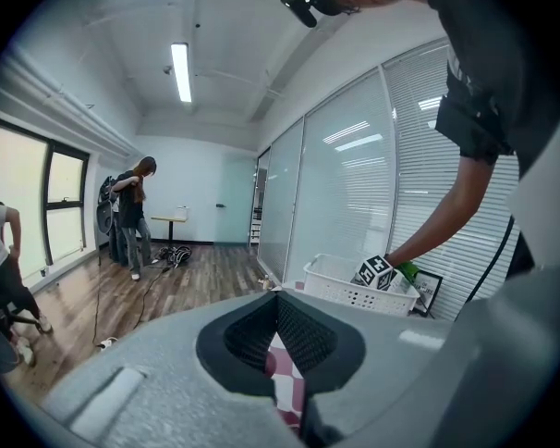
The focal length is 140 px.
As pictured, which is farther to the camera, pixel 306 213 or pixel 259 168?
pixel 259 168

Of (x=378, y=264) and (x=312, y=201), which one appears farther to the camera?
(x=312, y=201)

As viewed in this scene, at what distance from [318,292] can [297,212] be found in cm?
131.1

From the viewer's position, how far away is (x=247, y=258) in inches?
112.17

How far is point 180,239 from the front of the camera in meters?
2.899

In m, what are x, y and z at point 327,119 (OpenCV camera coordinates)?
(0.497, -1.085, 1.217)

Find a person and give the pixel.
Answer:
(132, 216)

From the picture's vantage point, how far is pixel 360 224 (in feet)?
2.987

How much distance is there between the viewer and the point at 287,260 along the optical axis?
1767 millimetres

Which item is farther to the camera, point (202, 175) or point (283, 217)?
point (202, 175)

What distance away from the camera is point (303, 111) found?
155.7cm

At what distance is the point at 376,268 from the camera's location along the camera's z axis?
12.23 inches

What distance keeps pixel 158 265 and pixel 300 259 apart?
7.439 feet

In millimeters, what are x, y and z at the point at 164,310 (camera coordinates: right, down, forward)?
(-1178, 890, 1049)

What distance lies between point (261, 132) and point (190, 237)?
124.15 inches

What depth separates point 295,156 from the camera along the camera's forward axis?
1.738 metres

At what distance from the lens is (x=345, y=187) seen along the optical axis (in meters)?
1.051

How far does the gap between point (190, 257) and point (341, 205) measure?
2691 millimetres
